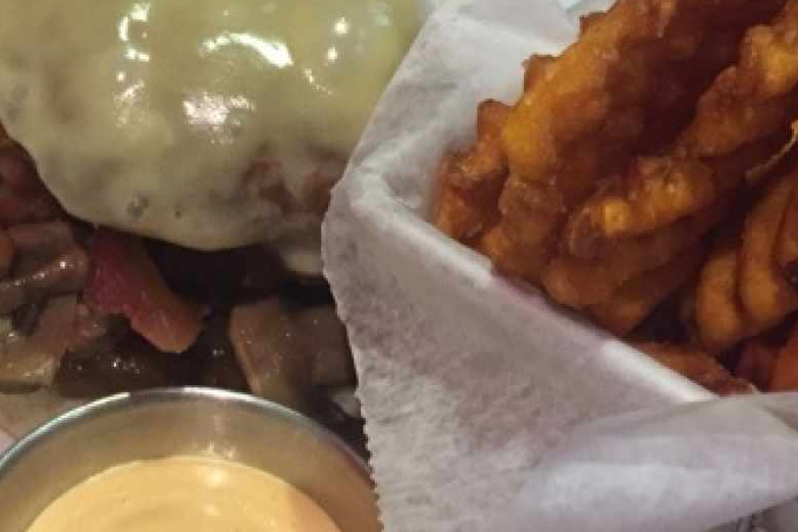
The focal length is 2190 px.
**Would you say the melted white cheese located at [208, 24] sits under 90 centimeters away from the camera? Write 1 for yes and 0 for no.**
1

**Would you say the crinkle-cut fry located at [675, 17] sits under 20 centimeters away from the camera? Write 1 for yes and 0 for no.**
0

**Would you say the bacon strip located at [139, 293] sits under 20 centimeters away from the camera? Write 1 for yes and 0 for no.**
0

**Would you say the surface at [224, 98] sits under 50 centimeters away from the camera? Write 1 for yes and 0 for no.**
1

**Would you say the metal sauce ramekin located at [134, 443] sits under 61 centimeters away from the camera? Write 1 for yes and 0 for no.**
1

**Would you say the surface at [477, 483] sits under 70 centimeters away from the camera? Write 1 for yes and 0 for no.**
1

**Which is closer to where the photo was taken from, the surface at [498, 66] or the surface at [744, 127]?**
the surface at [744, 127]

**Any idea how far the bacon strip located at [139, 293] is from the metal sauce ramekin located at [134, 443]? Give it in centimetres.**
about 3 centimeters

